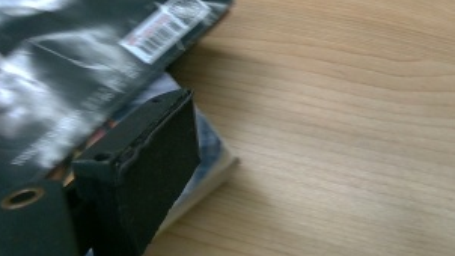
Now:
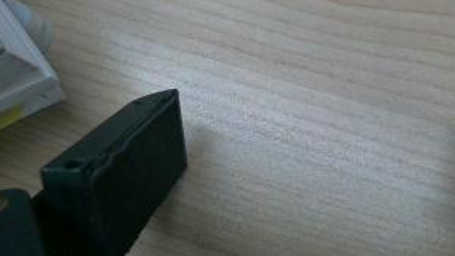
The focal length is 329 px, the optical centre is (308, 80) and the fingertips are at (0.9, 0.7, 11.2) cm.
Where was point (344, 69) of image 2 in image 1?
[403, 137]
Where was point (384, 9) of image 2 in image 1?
[425, 91]
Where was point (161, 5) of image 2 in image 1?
[269, 100]
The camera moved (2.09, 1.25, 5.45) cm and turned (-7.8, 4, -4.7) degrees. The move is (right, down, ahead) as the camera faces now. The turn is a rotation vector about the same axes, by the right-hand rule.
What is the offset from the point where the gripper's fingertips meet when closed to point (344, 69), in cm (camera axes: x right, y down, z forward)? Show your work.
Match in image 1: (403, 137)
Lens distortion: small
With the camera's turn undone = (403, 137) rotated by (7.8, -4, 4.7) degrees = (374, 98)
Disparity in x = 374 - 344 = 30 px
Pixels from centre = 374 - 308 = 66 px
Depth = (focal length * move right - pixels from centre * move ahead) / disparity = (329 * 2.09 - 66 * 5.45) / 30 = (687.61 - 359.7) / 30 = 327.91 / 30 = 10.9 cm
Right of the camera = (x - centre x) * depth / focal length = (344 - 308) * 10.9 / 329 = 1.2 cm
Down from the camera = (y - centre y) * depth / focal length = (69 - 80) * 10.9 / 329 = -0.4 cm
Offset = (right, down, depth) - fingertips = (1.2, -0.4, 10.9) - (0.9, 0.7, 11.2) = (0.3, -1.1, -0.3) cm
Would the fingertips close on that exact spot? maybe
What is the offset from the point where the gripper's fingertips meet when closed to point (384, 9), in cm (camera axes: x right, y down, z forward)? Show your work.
Match in image 1: (425, 91)
Lens distortion: small
With the camera's turn undone = (425, 91) rotated by (7.8, -4, 4.7) degrees = (401, 55)
Disparity in y = 55 - 9 = 46 px
Pixels from centre = 55 - 80 = -25 px
Depth = (focal length * move down - pixels from centre * move ahead) / disparity = (329 * 1.25 - (-25) * 5.45) / 46 = (411.25 - (-136.25)) / 46 = 547.5 / 46 = 11.9 cm
Right of the camera = (x - centre x) * depth / focal length = (384 - 308) * 11.9 / 329 = 2.7 cm
Down from the camera = (y - centre y) * depth / focal length = (9 - 80) * 11.9 / 329 = -2.6 cm
Offset = (right, down, depth) - fingertips = (2.7, -2.6, 11.9) - (0.9, 0.7, 11.2) = (1.8, -3.3, 0.7) cm
Would the fingertips close on that exact spot? no
